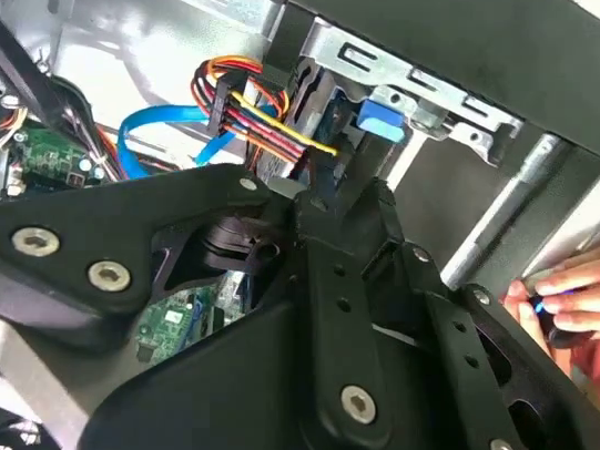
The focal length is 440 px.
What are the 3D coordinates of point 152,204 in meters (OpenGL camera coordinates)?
(-0.029, 0.004, -0.087)

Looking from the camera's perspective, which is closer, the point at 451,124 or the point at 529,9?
the point at 529,9

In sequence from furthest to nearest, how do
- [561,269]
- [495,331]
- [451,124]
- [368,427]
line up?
[561,269], [451,124], [495,331], [368,427]

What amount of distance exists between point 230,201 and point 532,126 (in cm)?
11.4

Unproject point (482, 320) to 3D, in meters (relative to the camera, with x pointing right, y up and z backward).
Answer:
(0.046, -0.024, -0.111)

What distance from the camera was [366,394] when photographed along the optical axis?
66 millimetres

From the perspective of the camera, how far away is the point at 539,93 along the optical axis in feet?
0.46

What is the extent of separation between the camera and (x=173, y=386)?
0.06 meters

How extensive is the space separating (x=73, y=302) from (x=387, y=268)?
8.0cm

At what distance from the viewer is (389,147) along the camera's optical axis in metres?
0.17

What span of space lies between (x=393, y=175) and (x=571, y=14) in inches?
3.10

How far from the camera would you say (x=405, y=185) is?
0.956ft

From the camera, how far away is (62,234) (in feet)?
0.23

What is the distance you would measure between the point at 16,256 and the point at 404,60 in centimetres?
11.8

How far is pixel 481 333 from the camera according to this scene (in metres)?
0.11

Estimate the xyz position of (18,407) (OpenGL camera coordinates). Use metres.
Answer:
(-0.047, -0.030, -0.074)

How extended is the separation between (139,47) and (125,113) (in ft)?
0.16

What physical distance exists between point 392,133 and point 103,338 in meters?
0.12

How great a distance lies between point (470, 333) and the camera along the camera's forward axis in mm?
91

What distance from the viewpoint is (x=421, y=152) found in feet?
0.93

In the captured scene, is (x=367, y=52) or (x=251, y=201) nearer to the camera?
(x=251, y=201)

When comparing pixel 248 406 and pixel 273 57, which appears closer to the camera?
pixel 248 406

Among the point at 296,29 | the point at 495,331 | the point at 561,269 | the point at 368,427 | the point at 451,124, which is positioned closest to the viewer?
the point at 368,427
